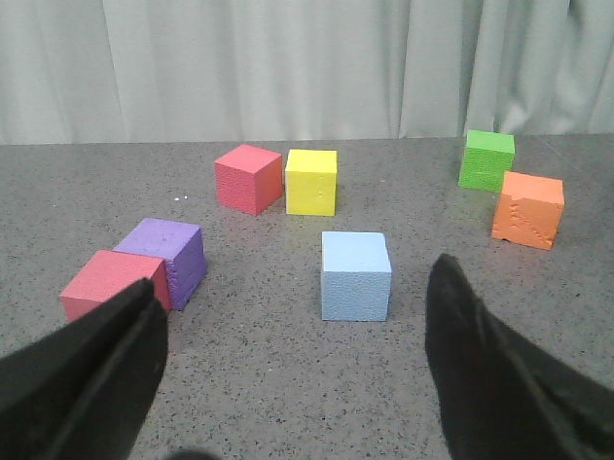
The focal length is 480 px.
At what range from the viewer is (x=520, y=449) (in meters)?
0.077

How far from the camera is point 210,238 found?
54.7 centimetres

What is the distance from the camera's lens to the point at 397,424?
359 millimetres

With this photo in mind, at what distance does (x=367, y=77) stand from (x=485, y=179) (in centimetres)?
24.0

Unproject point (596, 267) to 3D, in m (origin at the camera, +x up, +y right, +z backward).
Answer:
(-0.040, 0.307, -0.512)

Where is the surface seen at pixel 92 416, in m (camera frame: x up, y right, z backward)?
(-0.030, -0.035, -0.079)

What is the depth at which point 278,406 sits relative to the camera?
370 mm

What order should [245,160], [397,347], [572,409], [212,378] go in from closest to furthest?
1. [572,409]
2. [212,378]
3. [397,347]
4. [245,160]

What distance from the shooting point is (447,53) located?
0.712 metres

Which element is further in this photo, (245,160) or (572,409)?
(245,160)

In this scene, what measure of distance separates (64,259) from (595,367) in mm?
515

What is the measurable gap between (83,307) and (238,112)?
0.449m

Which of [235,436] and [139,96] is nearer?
[235,436]

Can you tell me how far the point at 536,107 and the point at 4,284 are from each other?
0.783 metres

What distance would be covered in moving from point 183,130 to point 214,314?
0.404 meters

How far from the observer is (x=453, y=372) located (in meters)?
0.100

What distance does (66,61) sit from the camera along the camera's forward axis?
2.243ft

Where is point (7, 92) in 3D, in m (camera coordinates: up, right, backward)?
(0.204, -0.445, -0.706)

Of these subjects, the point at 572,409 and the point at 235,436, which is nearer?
the point at 572,409

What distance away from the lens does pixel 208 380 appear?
389mm

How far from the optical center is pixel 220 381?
0.388m

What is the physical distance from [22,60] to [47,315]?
0.433 metres

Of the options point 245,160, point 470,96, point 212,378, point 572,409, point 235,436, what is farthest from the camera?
point 470,96
